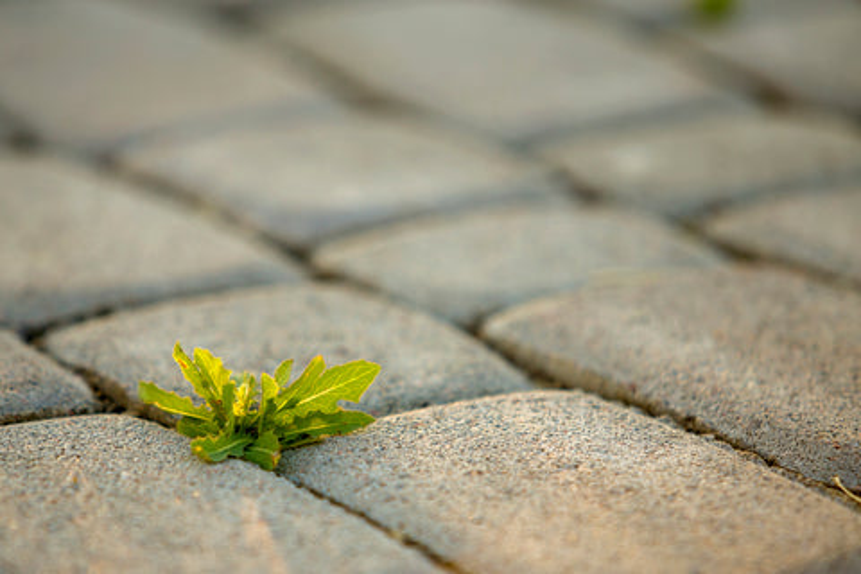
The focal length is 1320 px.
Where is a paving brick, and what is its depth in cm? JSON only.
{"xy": [298, 338], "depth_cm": 46.0}
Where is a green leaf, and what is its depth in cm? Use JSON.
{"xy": [323, 426], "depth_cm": 38.6}
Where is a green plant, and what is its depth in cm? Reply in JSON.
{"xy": [262, 406], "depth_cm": 38.1}
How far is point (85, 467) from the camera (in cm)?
37.4
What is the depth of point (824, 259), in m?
0.542
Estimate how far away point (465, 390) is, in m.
0.435
